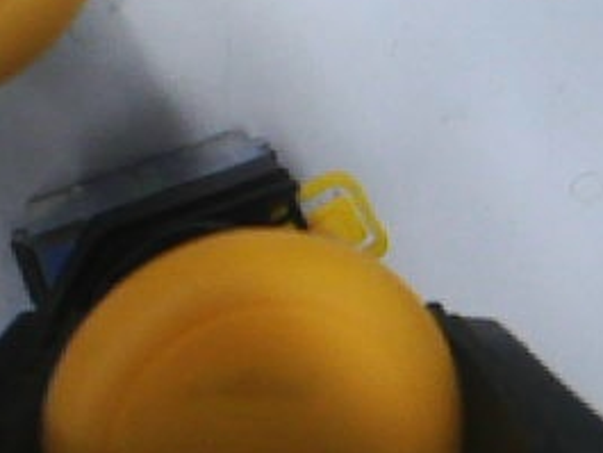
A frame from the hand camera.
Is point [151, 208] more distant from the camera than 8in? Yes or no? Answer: no
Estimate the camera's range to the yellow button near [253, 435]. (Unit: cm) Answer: Somewhere near 9.9cm.
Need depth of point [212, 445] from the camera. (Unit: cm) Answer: Roughly 9.9cm.
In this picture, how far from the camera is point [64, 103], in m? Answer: Looks like 0.159m.
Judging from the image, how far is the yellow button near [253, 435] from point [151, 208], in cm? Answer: Somewhere around 5.1cm.
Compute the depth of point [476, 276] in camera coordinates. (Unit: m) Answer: Roughly 0.186m from the viewpoint.
